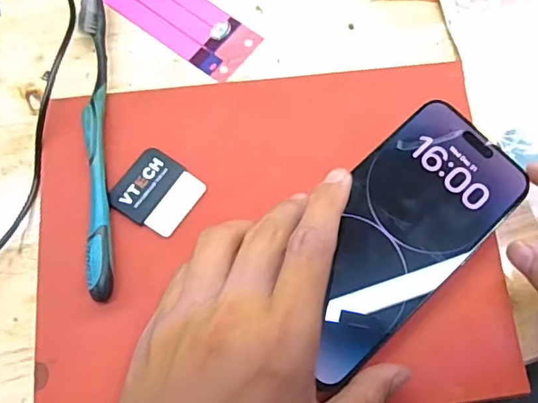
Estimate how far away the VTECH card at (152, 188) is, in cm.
27.8
